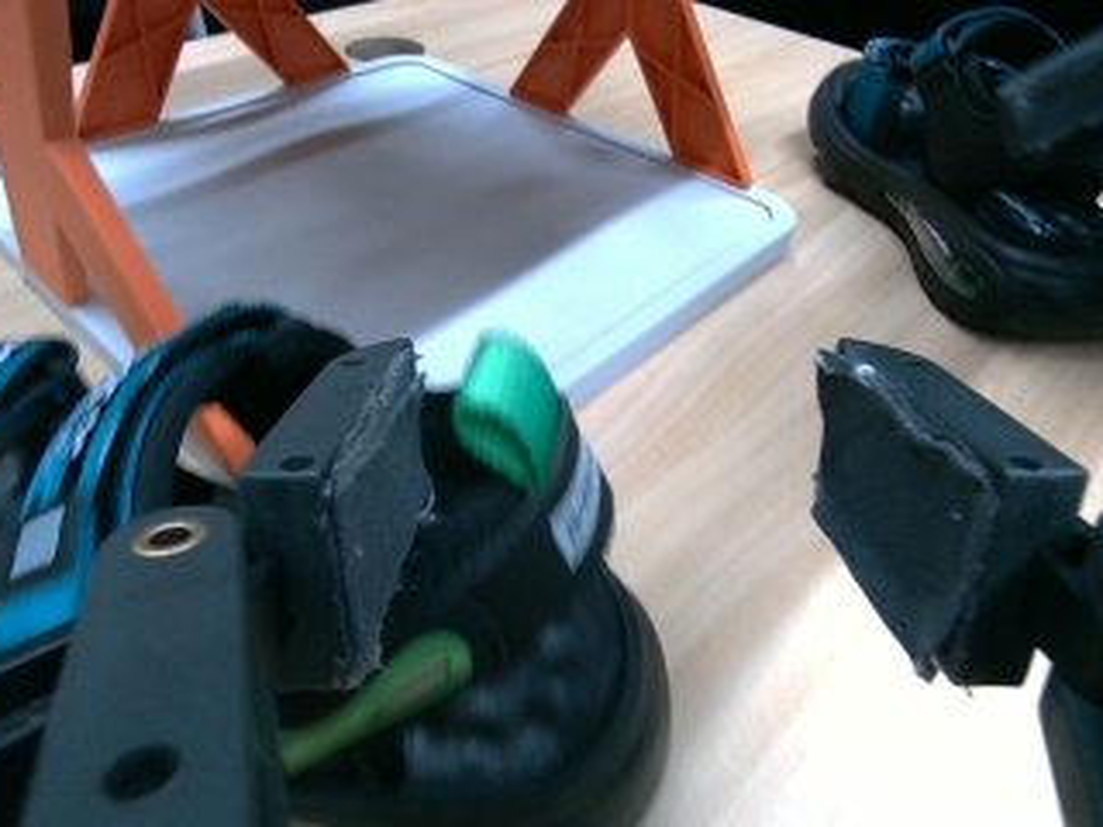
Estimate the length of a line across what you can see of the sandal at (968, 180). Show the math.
Real size ≈ 12.5 cm
Edges: (915, 43), (1028, 336)
Size in pixels = √((1028 - 915)² + (336 - 43)²) = 314 px
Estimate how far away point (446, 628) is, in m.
0.117
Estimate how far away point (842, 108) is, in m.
0.350
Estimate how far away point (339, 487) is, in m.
0.075
